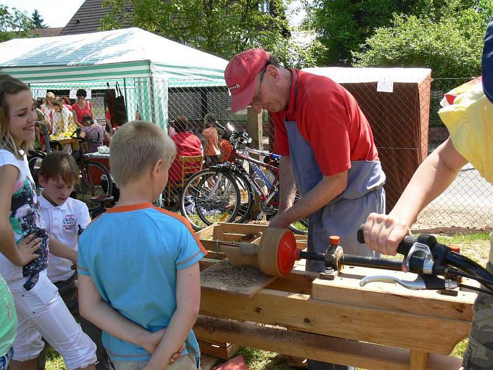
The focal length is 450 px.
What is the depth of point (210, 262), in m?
2.57
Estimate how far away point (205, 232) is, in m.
3.45
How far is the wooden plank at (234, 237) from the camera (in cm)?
339.5
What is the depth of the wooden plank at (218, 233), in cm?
348.2
